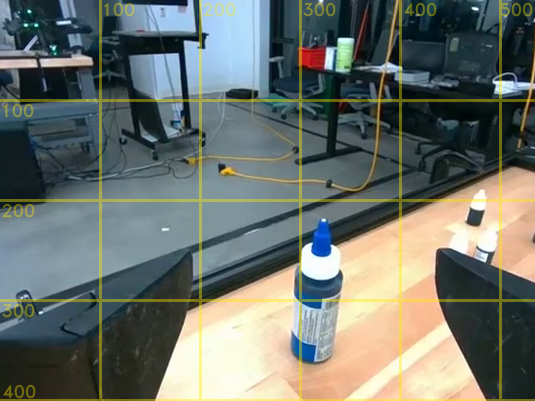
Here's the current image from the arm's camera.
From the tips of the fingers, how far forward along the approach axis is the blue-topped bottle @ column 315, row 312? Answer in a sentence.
In the gripper's forward direction, the gap from the tips to the blue-topped bottle @ column 315, row 312 measures 12 cm.

